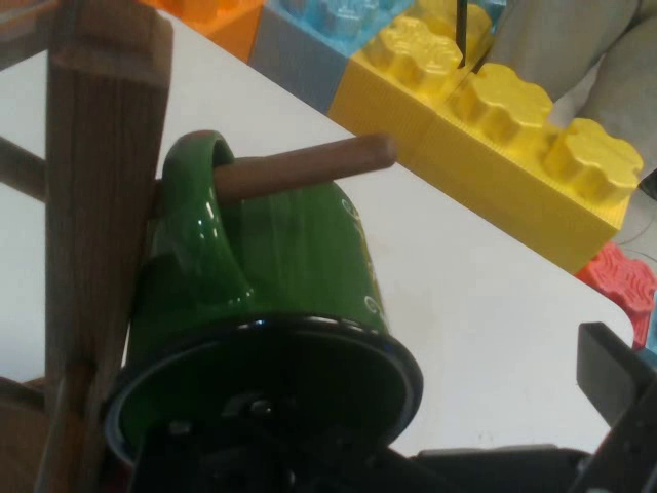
Q1. If you measured from the camera, would the post near (97, 204) or pixel (429, 129) be closer? Answer in a sentence.
A1. In this photo, of the post near (97, 204) and pixel (429, 129), the one closer to the camera is the post near (97, 204).

Q2. Of pixel (186, 85) and pixel (170, 331), which one is farther from the camera? Answer in a sentence.
A2. Of the two, pixel (170, 331) and pixel (186, 85), the farther is pixel (186, 85).

Q3. At what distance from the camera does the green mug near (276, 276) appear? No need to be exact. Answer in a sentence.
A3. In camera coordinates, the green mug near (276, 276) has a depth of 16 centimetres.

